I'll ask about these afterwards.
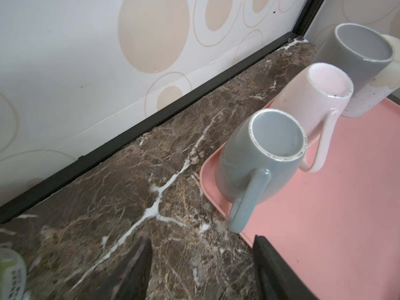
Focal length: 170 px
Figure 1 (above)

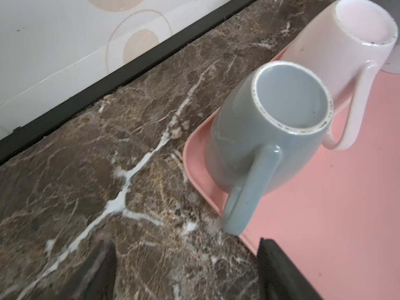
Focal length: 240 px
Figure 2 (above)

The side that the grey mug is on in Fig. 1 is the right.
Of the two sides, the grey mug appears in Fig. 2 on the right.
